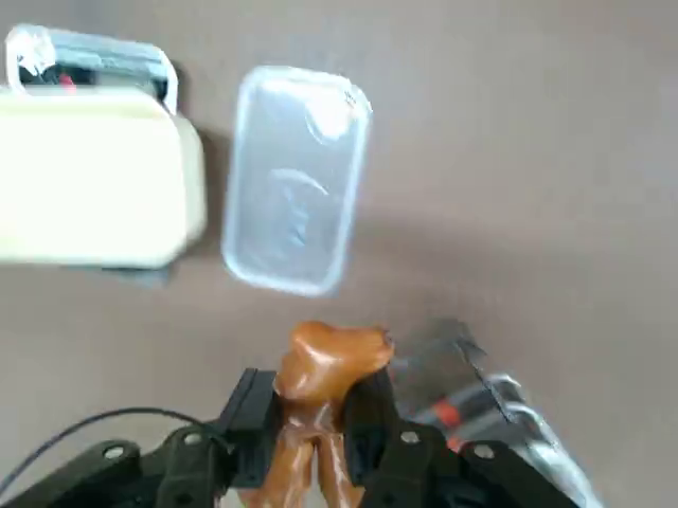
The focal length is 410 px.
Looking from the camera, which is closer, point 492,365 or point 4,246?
point 4,246

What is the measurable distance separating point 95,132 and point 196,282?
167 millimetres

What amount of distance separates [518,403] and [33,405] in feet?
1.680

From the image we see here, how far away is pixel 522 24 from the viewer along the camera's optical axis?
12.47 inches

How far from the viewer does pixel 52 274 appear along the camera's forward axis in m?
0.414

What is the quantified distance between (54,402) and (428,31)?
1.759 feet

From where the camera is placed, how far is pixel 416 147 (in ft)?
1.140

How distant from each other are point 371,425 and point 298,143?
0.291 m

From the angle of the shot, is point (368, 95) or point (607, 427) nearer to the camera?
point (368, 95)

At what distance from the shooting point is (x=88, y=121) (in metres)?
0.276

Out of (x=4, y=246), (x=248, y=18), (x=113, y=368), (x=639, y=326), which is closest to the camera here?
(x=4, y=246)

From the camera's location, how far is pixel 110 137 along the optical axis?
10.88 inches

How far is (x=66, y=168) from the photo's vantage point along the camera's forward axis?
0.281 m

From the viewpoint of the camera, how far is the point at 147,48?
341mm

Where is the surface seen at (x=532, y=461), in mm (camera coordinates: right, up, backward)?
(133, -143, -285)

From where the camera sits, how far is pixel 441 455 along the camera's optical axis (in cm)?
9.7

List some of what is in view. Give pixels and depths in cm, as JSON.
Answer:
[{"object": "container", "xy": [296, 177], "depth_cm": 36.4}, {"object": "scale", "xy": [96, 60], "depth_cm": 34.2}, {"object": "tray", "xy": [90, 175], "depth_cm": 28.2}]

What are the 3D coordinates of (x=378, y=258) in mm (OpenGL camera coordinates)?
(33, 0, -375)
